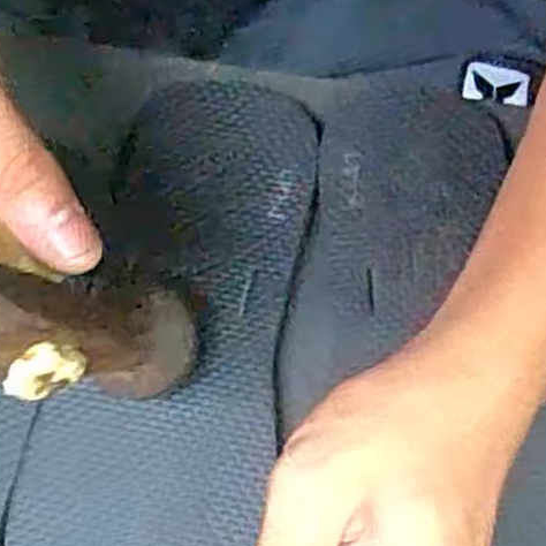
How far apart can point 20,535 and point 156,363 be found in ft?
0.274

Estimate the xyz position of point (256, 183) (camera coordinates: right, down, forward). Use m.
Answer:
(-0.006, -0.036, 0.357)

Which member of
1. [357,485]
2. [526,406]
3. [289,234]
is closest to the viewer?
[357,485]

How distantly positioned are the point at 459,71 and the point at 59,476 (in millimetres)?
247

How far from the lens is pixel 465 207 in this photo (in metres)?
0.340

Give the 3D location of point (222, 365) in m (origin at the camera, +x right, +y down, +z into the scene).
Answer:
(-0.019, 0.035, 0.331)

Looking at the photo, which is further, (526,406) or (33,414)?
(33,414)

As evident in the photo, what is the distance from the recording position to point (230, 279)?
344 millimetres

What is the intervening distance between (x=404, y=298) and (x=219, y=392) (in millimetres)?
79

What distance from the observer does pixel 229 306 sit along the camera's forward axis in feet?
1.116

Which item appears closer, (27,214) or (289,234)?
(27,214)

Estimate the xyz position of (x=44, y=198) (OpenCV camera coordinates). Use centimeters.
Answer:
(-6.3, -2.0, 24.8)

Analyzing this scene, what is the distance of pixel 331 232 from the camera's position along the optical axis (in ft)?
1.136

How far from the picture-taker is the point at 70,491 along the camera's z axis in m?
0.321

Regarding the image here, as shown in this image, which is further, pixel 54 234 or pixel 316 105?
pixel 316 105

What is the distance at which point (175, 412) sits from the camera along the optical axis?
32.7 cm

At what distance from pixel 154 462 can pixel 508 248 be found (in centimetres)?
14.9

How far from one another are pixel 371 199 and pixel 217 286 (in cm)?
7.0

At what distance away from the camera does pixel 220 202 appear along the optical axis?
35.6 cm

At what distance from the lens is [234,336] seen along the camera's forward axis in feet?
1.101

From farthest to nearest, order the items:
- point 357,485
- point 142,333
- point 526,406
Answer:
point 142,333 → point 526,406 → point 357,485

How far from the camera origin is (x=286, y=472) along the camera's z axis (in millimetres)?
248

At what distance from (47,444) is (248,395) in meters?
0.076
